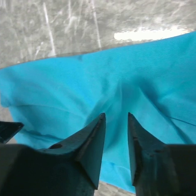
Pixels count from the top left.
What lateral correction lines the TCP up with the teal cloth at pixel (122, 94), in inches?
0.3 to the right

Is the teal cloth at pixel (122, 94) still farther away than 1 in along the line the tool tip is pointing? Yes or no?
Yes

